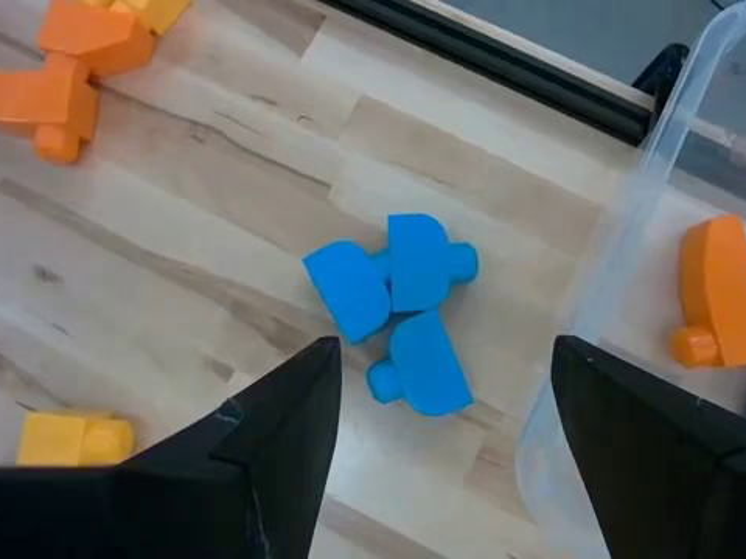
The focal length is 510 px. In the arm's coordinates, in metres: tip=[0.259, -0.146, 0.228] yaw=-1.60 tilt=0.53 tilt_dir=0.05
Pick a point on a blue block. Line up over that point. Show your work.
Blue block: at (421, 378)
Where the gripper would land: (442, 361)
Error right in the picture ≈ -0.014 m
Error up in the picture ≈ -0.010 m
Picture right, in the arm's axes = (cos(yaw), sin(yaw)) = (cos(-1.60), sin(-1.60)) = (-0.029, -1.000)
Picture up, in the arm's axes = (-sin(yaw), cos(yaw)) = (1.000, -0.029)
Move = error right × picture right + error up × picture up = -0.014 × (-0.029, -1.000) + (-0.010) × (1.000, -0.029) = (-0.010, 0.014) m
New position = tip + move = (0.259, -0.146) + (-0.010, 0.014) = (0.249, -0.132) m
Distance to move = √((-0.010)² + 0.014²) = 0.017 m
Lined up before moving (within 0.02 m)? 0.017 < 0.02, so yes
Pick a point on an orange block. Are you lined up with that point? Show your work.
Orange block: at (729, 336)
Where the gripper would land: (442, 361)
Error right in the picture ≈ 0.181 m
Error up in the picture ≈ 0.016 m
Picture right, in the arm's axes = (cos(yaw), sin(yaw)) = (cos(-1.60), sin(-1.60)) = (-0.029, -1.000)
Picture up, in the arm's axes = (-sin(yaw), cos(yaw)) = (1.000, -0.029)
Move = error right × picture right + error up × picture up = 0.181 × (-0.029, -1.000) + 0.016 × (1.000, -0.029) = (0.011, -0.181) m
New position = tip + move = (0.259, -0.146) + (0.011, -0.181) = (0.270, -0.327) m
Distance to move = √(0.011² + (-0.181)²) = 0.181 m
Lined up (within 0.02 m)? 0.181 ≥ 0.02, so no
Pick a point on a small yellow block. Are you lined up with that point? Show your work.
Small yellow block: at (66, 440)
Where the gripper would land: (442, 361)
Error right in the picture ≈ -0.233 m
Error up in the picture ≈ -0.050 m
Picture right, in the arm's axes = (cos(yaw), sin(yaw)) = (cos(-1.60), sin(-1.60)) = (-0.029, -1.000)
Picture up, in the arm's axes = (-sin(yaw), cos(yaw)) = (1.000, -0.029)
Move = error right × picture right + error up × picture up = -0.233 × (-0.029, -1.000) + (-0.050) × (1.000, -0.029) = (-0.043, 0.234) m
New position = tip + move = (0.259, -0.146) + (-0.043, 0.234) = (0.216, 0.088) m
Distance to move = √((-0.043)² + 0.234²) = 0.238 m
Lined up (within 0.02 m)? 0.238 ≥ 0.02, so no
